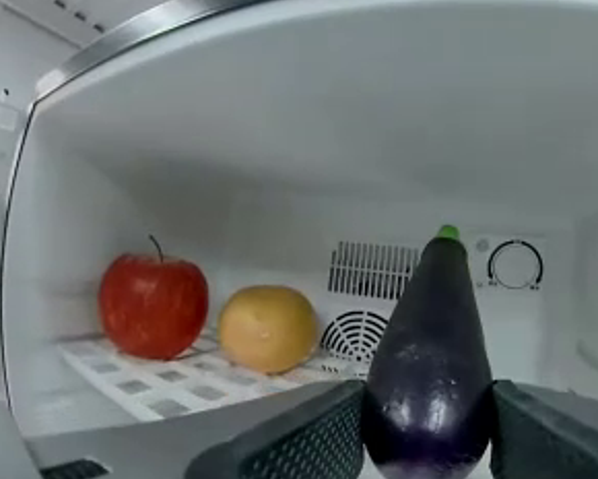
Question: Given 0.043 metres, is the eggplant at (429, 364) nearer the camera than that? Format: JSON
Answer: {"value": false}

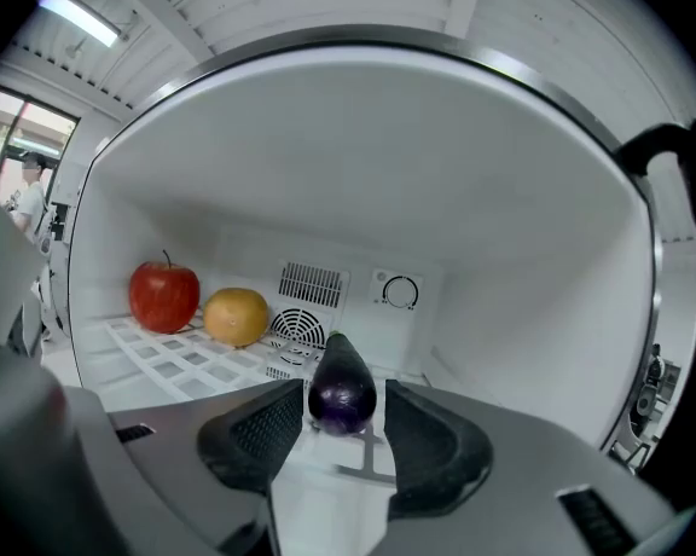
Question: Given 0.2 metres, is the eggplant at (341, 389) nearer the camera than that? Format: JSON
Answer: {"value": true}

